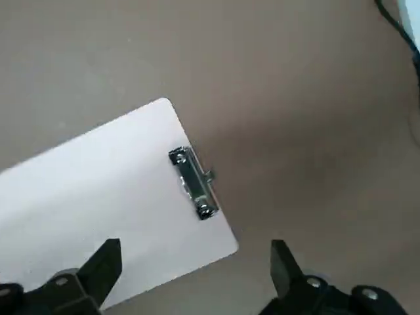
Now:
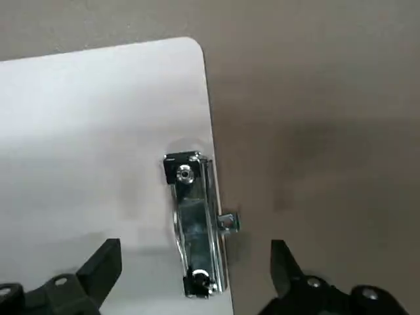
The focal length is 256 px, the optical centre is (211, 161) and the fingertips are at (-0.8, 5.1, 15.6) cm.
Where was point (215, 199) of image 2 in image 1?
[198, 166]
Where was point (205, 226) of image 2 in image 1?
[198, 180]
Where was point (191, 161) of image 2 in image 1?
[181, 151]
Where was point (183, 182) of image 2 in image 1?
[180, 162]
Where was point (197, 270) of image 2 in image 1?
[201, 204]
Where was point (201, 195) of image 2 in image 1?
[191, 166]
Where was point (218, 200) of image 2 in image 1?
[200, 167]
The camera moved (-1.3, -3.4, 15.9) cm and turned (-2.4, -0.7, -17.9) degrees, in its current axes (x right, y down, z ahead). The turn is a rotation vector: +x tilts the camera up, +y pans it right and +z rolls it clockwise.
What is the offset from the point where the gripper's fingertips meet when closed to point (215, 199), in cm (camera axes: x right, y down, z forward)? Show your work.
In image 1: (198, 166)
Lens distortion: small
With the camera's turn undone = (198, 166) rotated by (2.4, 0.7, 17.9) degrees = (202, 152)
Parallax in y = 152 - 199 = -47 px
Pixels from centre = 152 - 161 = -9 px
Depth = (focal length * move down - pixels from centre * move ahead) / parallax = (256 * (-3.4) - (-9) * 15.9) / (-47) = (-870.4 - (-143.1)) / (-47) = -727.3 / (-47) = 15.5 cm
Right of the camera = (x - centre x) * depth / focal length = (215 - 211) * 15.5 / 256 = 0.2 cm
Down from the camera = (y - centre y) * depth / focal length = (199 - 161) * 15.5 / 256 = 2.3 cm
Offset = (right, down, depth) - fingertips = (0.2, 2.3, 15.5) - (-0.8, 5.1, 15.6) = (1.0, -2.8, -0.1) cm
Would the fingertips close on that exact spot? no
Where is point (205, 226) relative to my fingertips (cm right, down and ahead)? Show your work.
In image 1: (198, 180)
Lens distortion: small
With the camera's turn undone = (198, 180) rotated by (2.4, 0.7, 17.9) degrees = (198, 165)
Parallax in y = 165 - 226 = -61 px
Pixels from centre = 165 - 161 = 4 px
Depth = (focal length * move down - pixels from centre * move ahead) / parallax = (256 * (-3.4) - 4 * 15.9) / (-61) = (-870.4 - 63.6) / (-61) = -934 / (-61) = 15.3 cm
Right of the camera = (x - centre x) * depth / focal length = (205 - 211) * 15.3 / 256 = -0.4 cm
Down from the camera = (y - centre y) * depth / focal length = (226 - 161) * 15.3 / 256 = 3.9 cm
Offset = (right, down, depth) - fingertips = (-0.4, 3.9, 15.3) - (-0.8, 5.1, 15.6) = (0.4, -1.2, -0.3) cm
Would the fingertips close on that exact spot? maybe
